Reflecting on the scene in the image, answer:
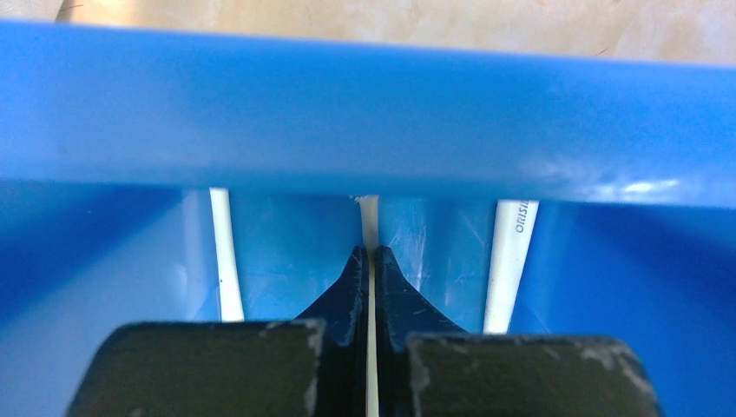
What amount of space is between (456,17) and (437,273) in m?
0.10

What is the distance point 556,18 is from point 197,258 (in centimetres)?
15.8

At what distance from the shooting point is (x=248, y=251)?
0.15 metres

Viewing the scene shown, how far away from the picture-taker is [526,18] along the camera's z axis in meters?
0.13

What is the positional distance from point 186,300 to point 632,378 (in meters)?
0.15

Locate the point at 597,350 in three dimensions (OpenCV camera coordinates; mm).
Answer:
(19, 12, 32)

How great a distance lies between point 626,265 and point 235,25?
0.501ft

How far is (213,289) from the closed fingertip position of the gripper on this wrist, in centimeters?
6.9

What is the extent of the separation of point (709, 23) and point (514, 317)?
13.0cm

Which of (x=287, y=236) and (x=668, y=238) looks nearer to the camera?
(x=668, y=238)

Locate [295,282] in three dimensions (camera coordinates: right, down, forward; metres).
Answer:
(-0.033, 0.031, 0.157)

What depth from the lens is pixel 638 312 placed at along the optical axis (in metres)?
0.12

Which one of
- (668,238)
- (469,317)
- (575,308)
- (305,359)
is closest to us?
(305,359)

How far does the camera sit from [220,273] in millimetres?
154

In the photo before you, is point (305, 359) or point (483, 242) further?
point (483, 242)

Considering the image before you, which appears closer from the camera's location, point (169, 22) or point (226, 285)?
point (169, 22)

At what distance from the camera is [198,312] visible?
0.15 m

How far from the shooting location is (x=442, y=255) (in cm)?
15.3

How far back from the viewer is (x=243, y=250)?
0.496 feet

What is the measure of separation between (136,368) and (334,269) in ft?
0.41

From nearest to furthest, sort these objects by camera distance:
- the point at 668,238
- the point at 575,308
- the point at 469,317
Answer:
the point at 668,238, the point at 575,308, the point at 469,317

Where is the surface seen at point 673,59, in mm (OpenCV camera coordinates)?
(108, -53, 133)

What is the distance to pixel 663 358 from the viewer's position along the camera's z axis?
10.8 cm

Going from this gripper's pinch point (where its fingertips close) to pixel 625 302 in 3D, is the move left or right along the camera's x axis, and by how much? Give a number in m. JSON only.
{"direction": "right", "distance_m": 0.083}

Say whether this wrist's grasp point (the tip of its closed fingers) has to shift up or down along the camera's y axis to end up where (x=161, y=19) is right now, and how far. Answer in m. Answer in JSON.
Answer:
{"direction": "up", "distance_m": 0.082}

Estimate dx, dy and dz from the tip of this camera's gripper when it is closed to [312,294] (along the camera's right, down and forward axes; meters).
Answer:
(-0.026, 0.017, 0.010)

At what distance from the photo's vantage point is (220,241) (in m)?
0.15
